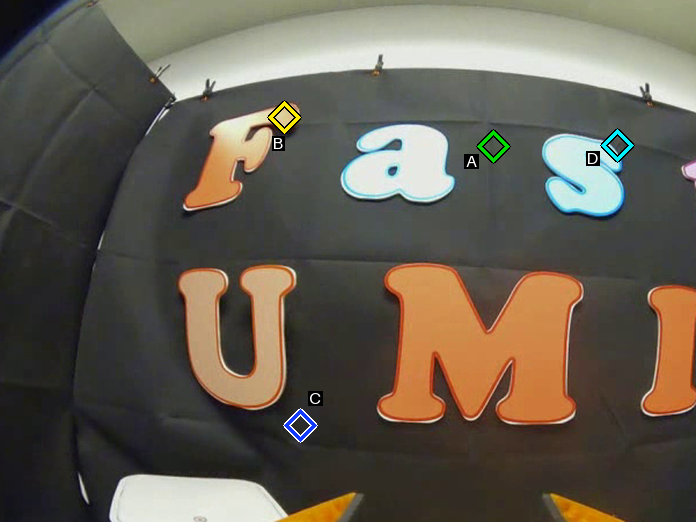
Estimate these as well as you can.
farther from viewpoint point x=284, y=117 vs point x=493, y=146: Point x=284, y=117
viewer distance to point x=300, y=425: 27.0 inches
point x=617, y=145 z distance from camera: 27.7 inches
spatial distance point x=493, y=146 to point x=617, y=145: 12.7 inches
